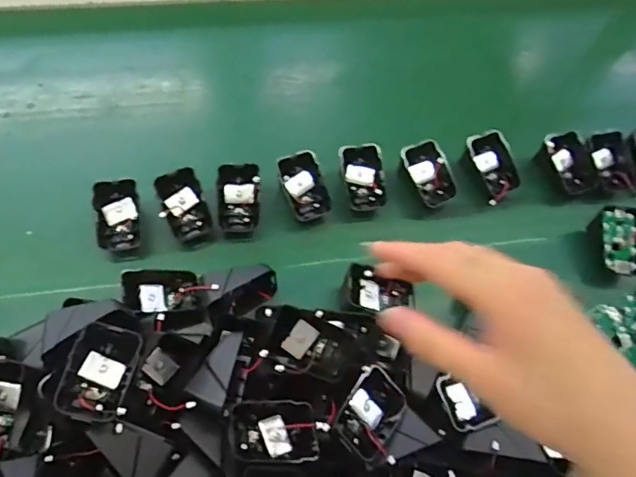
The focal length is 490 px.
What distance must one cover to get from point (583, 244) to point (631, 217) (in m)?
0.05

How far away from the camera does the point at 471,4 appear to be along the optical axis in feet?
2.70

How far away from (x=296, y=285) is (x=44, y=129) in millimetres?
336

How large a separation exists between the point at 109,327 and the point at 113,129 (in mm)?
282

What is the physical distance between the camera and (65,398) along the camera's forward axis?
33.0 cm

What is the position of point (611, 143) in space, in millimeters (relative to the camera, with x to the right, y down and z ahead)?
(331, -108, 581)

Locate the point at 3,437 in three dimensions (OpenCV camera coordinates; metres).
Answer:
(-0.222, 0.140, 0.331)

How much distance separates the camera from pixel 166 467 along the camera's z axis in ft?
1.18

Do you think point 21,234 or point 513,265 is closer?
point 513,265

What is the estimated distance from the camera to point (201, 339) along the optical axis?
1.303 ft

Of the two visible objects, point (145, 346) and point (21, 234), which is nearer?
point (145, 346)

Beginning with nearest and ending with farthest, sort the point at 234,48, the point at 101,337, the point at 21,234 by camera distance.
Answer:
the point at 101,337, the point at 21,234, the point at 234,48

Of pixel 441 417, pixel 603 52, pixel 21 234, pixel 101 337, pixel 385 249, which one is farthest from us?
pixel 603 52

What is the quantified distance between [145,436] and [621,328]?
0.45m

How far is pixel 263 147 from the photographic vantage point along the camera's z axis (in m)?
0.61

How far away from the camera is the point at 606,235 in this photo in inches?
20.52

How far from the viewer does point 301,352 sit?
0.40 metres

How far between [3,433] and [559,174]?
588mm

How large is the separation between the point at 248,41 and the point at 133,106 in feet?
0.60

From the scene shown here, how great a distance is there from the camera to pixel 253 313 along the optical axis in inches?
17.90

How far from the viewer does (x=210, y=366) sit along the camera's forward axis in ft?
1.23

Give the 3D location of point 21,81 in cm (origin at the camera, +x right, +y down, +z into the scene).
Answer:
(-34.7, -18.4, 55.1)
